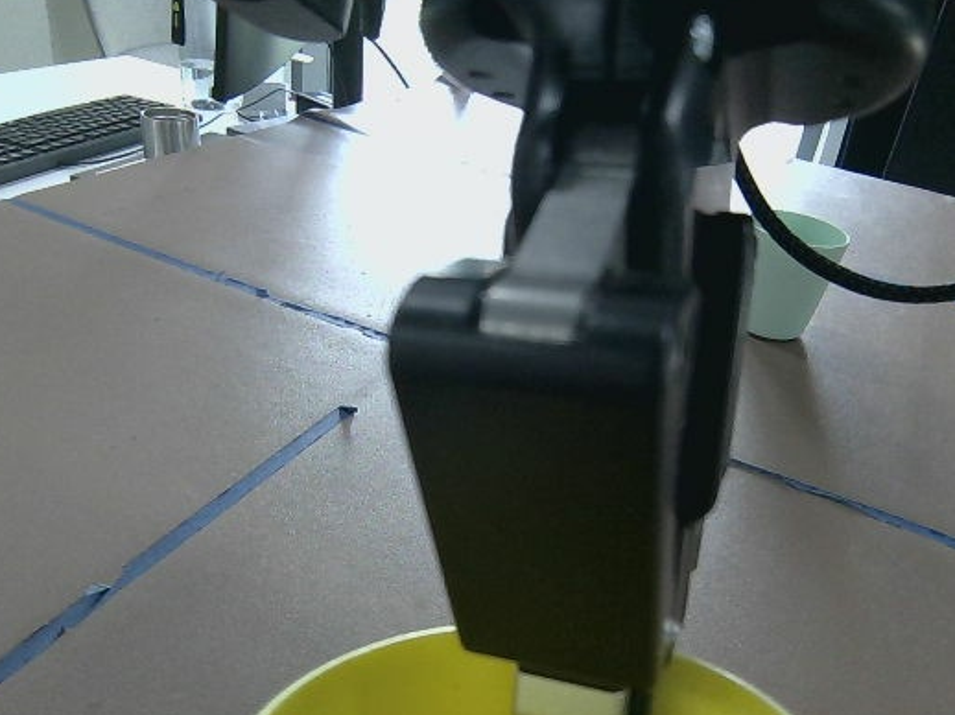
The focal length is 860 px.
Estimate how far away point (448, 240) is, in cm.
75.7
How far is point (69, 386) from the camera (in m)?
0.493
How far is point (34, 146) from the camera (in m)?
1.000
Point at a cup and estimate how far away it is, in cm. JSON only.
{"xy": [166, 129], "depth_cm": 86.7}
